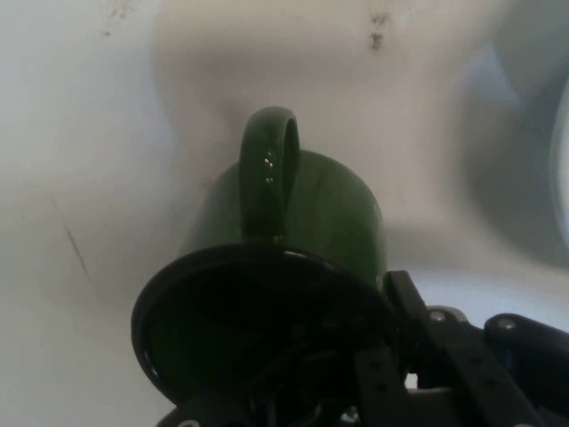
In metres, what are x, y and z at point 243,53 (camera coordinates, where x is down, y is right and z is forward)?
(-0.069, -0.018, 0.235)

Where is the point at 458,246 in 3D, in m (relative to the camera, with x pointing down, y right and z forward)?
(0.016, 0.082, 0.257)

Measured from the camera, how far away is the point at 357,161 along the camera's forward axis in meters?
0.247

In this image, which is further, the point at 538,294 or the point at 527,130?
the point at 538,294

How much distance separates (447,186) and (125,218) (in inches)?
6.32

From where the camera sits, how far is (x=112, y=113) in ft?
0.838

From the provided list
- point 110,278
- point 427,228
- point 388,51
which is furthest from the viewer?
point 110,278

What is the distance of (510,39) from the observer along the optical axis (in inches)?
8.49

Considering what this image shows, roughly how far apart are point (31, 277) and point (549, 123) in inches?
10.83

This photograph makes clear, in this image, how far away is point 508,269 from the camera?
0.258 m

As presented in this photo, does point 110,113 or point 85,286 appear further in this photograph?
point 85,286

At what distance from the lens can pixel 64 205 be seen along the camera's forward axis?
28.2 cm

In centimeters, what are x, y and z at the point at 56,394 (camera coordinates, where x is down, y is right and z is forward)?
(11.5, -14.5, 34.3)

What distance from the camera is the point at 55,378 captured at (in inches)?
13.29

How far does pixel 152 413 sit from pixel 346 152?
20.9cm

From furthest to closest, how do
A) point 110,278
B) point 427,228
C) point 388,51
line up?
point 110,278
point 427,228
point 388,51

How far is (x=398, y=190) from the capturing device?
0.819 feet

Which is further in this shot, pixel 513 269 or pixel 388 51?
pixel 513 269

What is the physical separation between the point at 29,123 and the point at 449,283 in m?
0.219

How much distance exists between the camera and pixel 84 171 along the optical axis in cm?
27.1

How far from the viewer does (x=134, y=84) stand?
248 mm

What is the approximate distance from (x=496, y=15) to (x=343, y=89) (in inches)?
2.59

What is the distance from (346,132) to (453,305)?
104 mm
